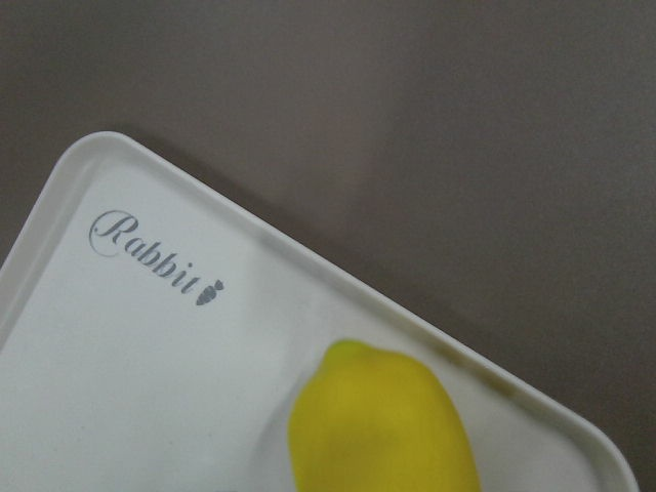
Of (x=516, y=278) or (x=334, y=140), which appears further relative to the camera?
(x=334, y=140)

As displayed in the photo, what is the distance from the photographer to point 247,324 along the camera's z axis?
0.227m

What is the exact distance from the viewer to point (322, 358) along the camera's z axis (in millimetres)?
209

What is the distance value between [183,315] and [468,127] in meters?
0.162

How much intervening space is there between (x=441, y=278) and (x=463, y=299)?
1.3cm

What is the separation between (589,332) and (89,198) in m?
0.255

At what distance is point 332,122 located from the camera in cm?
22.7

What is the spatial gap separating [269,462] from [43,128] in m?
0.232

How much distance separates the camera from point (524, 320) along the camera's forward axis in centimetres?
19.2

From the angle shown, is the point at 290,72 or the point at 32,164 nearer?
the point at 290,72

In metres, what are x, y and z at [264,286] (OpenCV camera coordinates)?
(-0.031, 0.020, 0.227)

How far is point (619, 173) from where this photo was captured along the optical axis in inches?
7.39

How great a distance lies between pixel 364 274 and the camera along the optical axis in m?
0.214

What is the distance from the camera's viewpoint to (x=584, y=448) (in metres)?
0.176

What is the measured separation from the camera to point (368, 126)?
8.71 inches

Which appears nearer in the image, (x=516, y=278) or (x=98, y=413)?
(x=516, y=278)

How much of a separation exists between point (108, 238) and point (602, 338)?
24.1 cm

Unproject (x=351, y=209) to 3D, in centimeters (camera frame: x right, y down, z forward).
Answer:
(1.0, -1.6, 21.9)

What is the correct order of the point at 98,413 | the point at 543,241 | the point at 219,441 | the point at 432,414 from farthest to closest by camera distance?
the point at 98,413 → the point at 219,441 → the point at 543,241 → the point at 432,414

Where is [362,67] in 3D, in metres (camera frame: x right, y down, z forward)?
(0.016, -0.084, 0.225)

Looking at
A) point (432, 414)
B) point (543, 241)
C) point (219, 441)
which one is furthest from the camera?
point (219, 441)

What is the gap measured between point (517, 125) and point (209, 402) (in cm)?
18.9

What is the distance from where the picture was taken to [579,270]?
0.617ft
